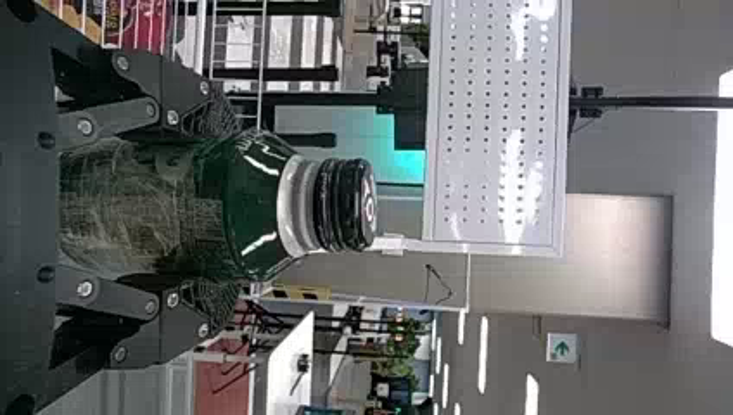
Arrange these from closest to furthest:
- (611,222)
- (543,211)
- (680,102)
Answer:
1. (543,211)
2. (680,102)
3. (611,222)

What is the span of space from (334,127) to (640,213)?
1.807 metres

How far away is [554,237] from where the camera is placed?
1.642 ft

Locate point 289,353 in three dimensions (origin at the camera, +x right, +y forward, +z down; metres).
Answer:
(-0.312, 1.416, 0.559)

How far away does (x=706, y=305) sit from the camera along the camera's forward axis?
5.919ft

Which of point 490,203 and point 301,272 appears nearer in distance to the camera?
point 490,203

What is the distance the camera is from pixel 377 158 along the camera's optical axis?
221.7 centimetres

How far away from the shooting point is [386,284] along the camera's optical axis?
2169 millimetres

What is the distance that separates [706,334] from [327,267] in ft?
6.325

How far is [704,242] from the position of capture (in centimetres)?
184.4

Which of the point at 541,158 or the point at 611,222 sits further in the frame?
the point at 611,222

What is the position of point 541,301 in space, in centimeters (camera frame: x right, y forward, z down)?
(95.8, 210.8, 54.1)

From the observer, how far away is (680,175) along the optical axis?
202.5cm

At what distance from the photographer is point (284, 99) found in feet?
4.868

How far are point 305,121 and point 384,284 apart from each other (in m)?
1.074

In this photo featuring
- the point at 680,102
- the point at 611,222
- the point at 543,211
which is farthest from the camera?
the point at 611,222

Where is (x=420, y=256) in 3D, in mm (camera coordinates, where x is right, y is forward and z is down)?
(280, 2158, 292)

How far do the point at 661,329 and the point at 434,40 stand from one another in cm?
236.5

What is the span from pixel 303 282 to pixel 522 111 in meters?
1.909

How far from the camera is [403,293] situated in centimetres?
215.8

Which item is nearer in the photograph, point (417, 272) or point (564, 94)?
point (564, 94)

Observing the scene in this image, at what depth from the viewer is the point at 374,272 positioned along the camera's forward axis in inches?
85.78

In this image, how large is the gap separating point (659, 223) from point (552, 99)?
207.7 centimetres
